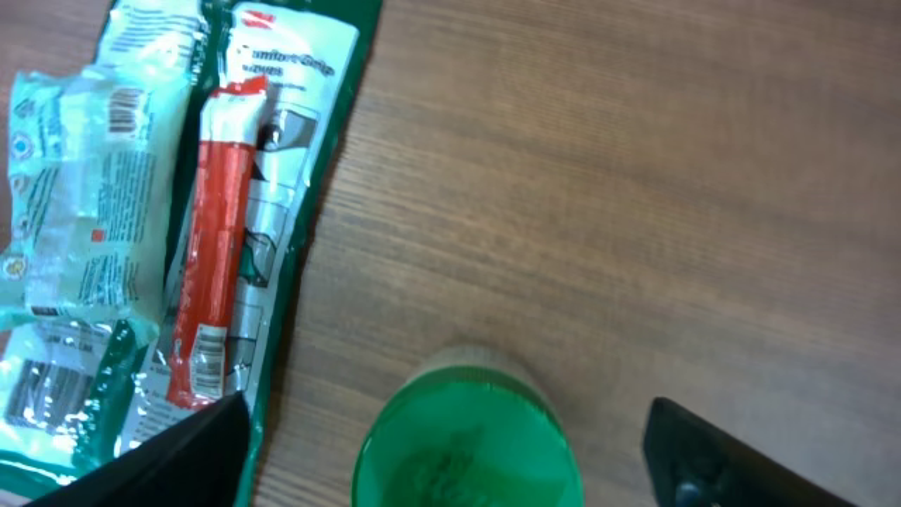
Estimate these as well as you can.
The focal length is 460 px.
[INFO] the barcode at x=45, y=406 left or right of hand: left
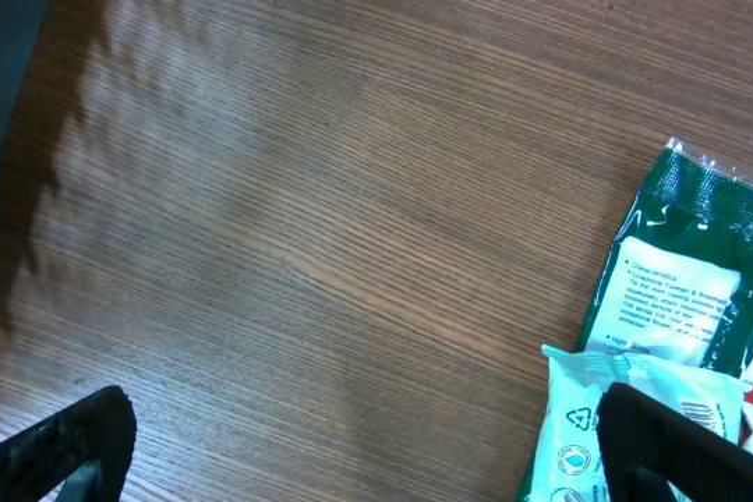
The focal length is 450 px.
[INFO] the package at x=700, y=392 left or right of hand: right
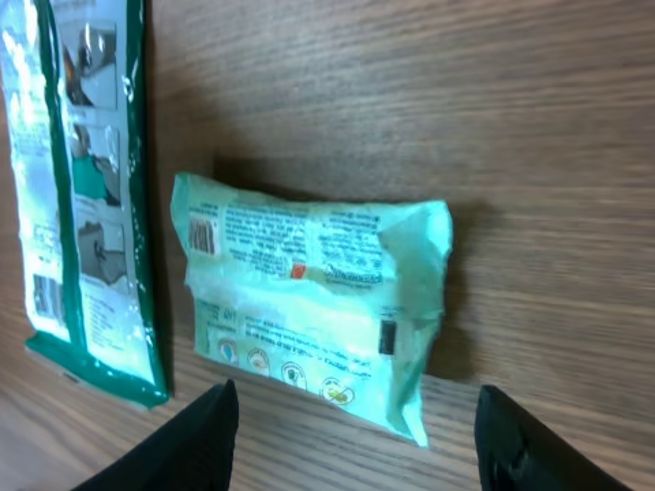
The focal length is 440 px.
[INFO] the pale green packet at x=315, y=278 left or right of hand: left
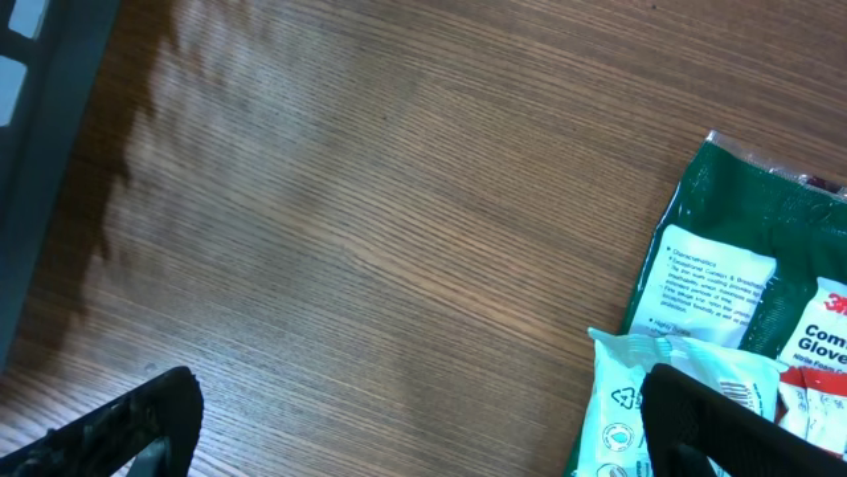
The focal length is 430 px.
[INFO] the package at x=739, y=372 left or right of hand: right
